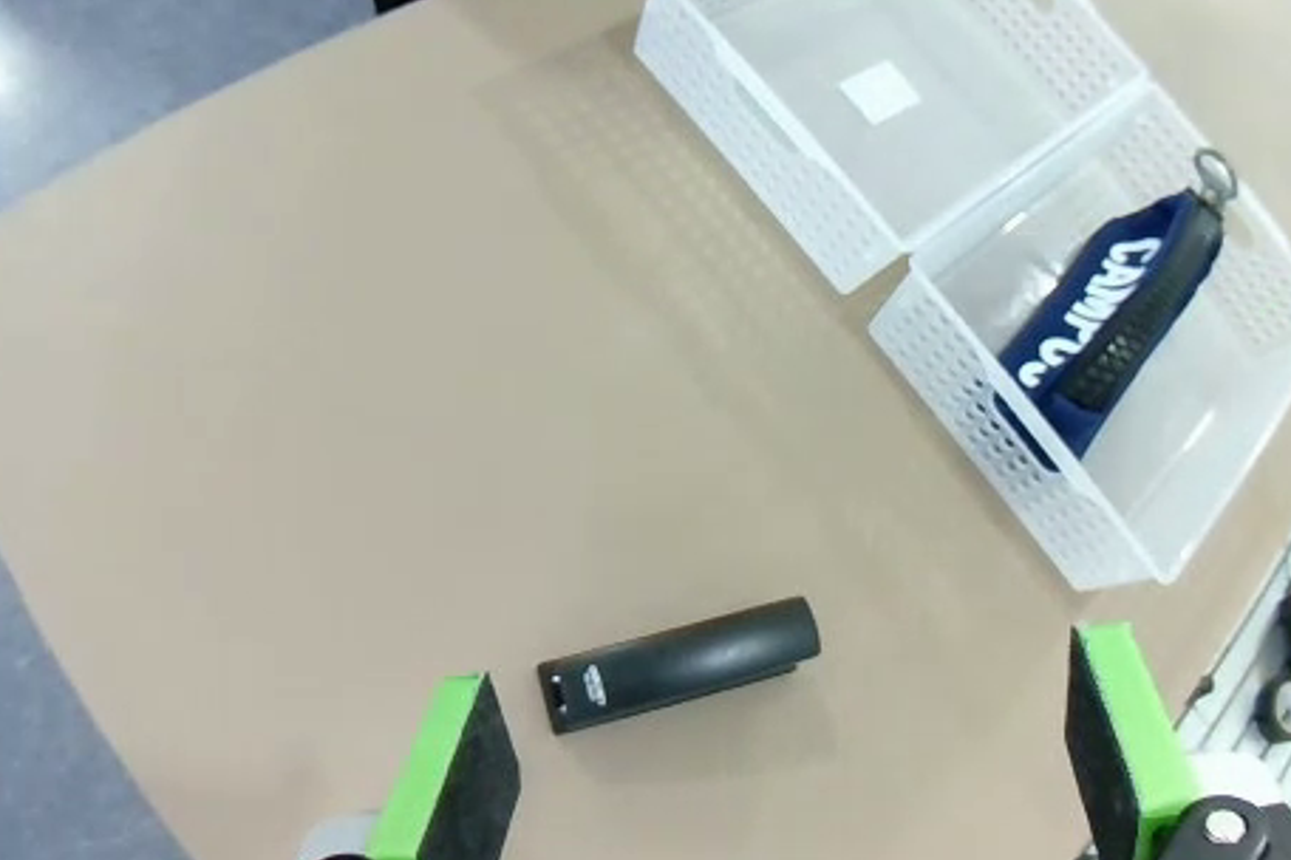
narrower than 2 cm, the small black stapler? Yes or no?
no
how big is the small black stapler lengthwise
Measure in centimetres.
Roughly 12.0 cm at its longest.
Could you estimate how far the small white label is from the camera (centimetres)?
I'd estimate 63.8 cm.
